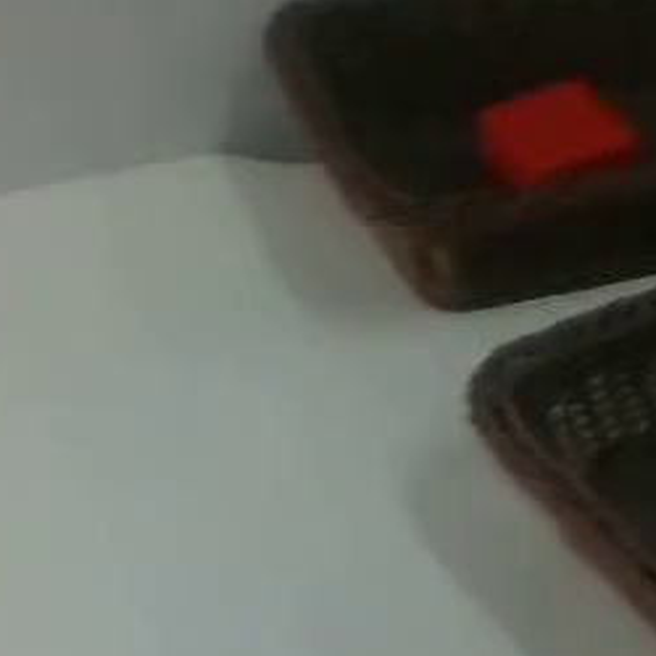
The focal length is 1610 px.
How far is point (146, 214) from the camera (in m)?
0.757
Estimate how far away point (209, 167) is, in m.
0.784
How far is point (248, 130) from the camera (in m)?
0.788
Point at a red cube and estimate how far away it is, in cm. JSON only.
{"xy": [554, 127], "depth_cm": 67.5}
